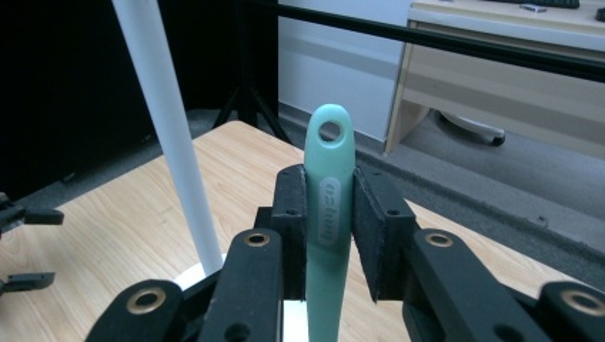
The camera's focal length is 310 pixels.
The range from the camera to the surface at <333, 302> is 0.4 feet.
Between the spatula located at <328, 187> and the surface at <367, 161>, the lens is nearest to the spatula located at <328, 187>.
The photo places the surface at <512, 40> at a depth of 3.5 feet.
